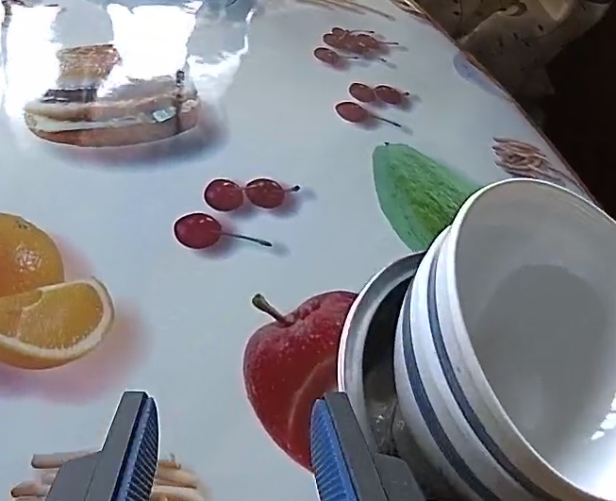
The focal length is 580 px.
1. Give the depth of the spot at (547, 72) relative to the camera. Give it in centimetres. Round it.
102 centimetres.
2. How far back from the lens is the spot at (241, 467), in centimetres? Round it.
19 centimetres.
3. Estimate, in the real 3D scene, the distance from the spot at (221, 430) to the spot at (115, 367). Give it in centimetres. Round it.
4 centimetres.
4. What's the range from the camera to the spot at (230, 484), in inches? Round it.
7 inches.
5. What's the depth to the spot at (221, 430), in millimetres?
193 millimetres.
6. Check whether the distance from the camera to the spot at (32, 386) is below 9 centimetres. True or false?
False.
